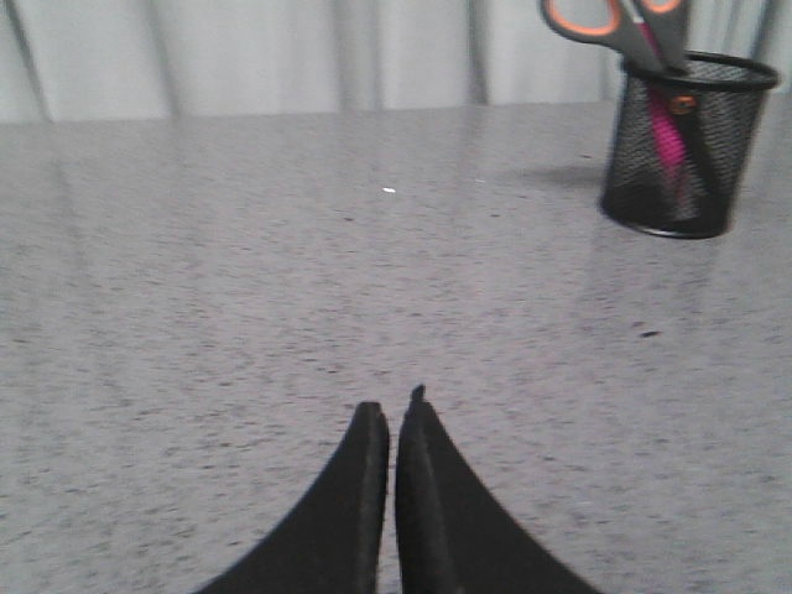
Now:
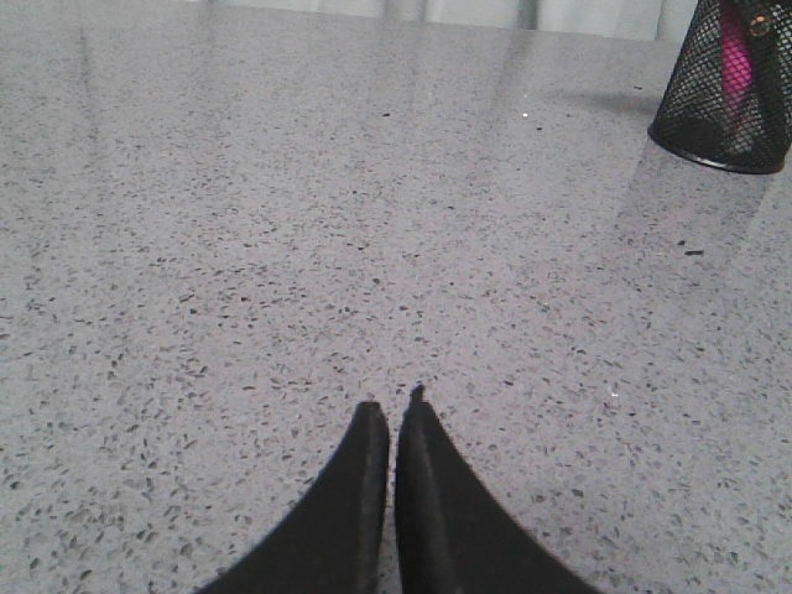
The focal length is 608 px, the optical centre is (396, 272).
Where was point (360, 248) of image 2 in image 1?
[334, 372]
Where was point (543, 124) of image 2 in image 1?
[499, 210]
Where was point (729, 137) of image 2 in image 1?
[673, 208]
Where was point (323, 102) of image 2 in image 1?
[290, 213]
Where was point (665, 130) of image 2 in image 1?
[613, 205]
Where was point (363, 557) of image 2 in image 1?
on the gripper
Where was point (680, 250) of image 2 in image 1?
[635, 333]
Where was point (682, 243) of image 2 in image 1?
[637, 324]
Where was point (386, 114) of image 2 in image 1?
[350, 219]
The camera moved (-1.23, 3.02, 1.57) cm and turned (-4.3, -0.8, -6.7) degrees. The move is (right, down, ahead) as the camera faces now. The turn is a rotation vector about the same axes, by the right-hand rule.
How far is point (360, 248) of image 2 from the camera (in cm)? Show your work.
Match in image 1: (334, 372)
Lens distortion: small
Without the rotation = (334, 372) rotated by (4.3, 0.8, 6.7) degrees = (335, 318)
Parallax in y = 318 - 248 = 70 px
Pixels from centre = 318 - 272 = 46 px
Depth = (focal length · move down - pixels from centre · move ahead) / parallax = (608 · 3.02 - 46 · 1.57) / 70 = (1836.16 - 72.22) / 70 = 1763.94 / 70 = 25.2 cm
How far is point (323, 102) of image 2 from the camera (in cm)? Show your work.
Match in image 1: (290, 213)
Lens distortion: small
Without the rotation = (290, 213) rotated by (4.3, 0.8, 6.7) degrees = (308, 155)
Parallax in y = 155 - 102 = 53 px
Pixels from centre = 155 - 272 = -117 px
Depth = (focal length · move down - pixels from centre · move ahead) / parallax = (608 · 3.02 - (-117) · 1.57) / 53 = (1836.16 - (-183.69)) / 53 = 2019.85 / 53 = 38.1 cm
